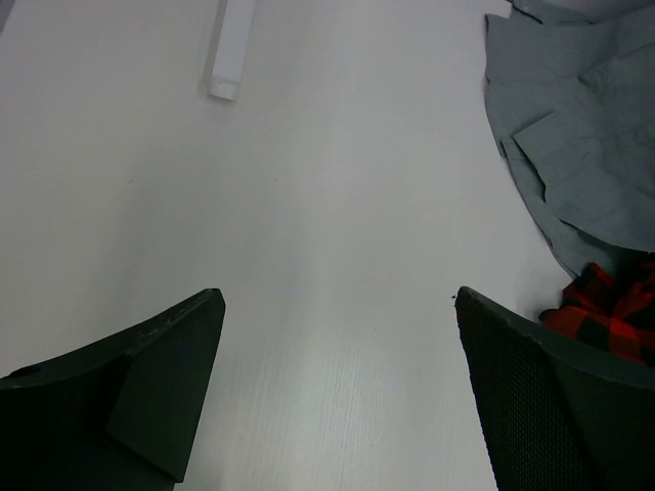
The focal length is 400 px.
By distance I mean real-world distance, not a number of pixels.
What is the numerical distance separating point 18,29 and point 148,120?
0.448 ft

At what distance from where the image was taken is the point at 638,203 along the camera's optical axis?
1.818 ft

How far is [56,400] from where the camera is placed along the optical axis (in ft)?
0.210

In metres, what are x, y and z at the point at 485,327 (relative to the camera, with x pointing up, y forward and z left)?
(-0.024, 0.118, -0.045)

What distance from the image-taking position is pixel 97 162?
1.194 feet

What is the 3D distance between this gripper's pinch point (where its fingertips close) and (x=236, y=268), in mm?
254

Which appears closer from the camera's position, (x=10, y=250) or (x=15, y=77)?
(x=10, y=250)

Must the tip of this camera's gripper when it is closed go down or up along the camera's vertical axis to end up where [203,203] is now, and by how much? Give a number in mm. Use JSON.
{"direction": "up", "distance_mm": 61}

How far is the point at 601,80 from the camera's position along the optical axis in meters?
0.609

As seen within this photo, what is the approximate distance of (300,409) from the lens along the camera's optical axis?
375mm

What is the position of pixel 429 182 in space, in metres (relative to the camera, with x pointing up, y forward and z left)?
(0.078, 0.489, -0.118)

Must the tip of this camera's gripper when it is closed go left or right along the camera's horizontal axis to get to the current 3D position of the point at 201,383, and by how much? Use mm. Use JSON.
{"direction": "left", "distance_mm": 43}

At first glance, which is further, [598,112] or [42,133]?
[598,112]

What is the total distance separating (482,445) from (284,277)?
0.283m

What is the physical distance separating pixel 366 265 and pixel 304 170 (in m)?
0.123

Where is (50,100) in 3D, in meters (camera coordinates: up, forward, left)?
(0.133, 0.362, 0.259)

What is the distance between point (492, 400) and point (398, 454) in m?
0.330

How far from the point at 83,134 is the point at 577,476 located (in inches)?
16.81

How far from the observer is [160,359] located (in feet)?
0.327

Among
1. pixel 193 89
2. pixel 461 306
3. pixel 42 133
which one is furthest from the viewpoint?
pixel 193 89

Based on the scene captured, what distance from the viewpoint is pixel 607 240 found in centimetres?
51.7

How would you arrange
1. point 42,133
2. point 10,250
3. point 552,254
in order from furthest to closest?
point 552,254
point 42,133
point 10,250

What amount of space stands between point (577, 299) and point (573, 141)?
0.234 meters

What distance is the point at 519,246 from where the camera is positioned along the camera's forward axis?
20.31 inches

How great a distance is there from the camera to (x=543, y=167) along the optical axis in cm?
54.2

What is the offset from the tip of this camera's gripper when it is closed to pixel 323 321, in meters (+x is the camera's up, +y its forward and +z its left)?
(-0.057, 0.254, 0.010)

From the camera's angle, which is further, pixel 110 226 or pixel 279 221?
pixel 279 221
